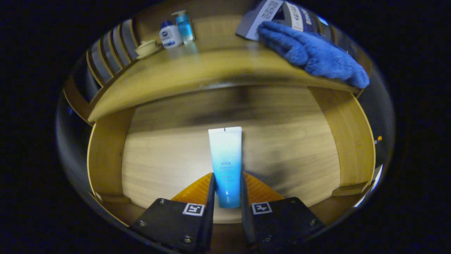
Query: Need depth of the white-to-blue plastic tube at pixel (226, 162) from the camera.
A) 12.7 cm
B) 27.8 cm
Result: A
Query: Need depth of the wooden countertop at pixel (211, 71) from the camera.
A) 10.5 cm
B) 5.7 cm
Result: A
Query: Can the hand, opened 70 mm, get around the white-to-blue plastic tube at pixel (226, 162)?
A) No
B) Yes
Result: B
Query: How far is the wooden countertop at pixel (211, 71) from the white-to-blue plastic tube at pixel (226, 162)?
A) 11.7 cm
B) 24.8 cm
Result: A
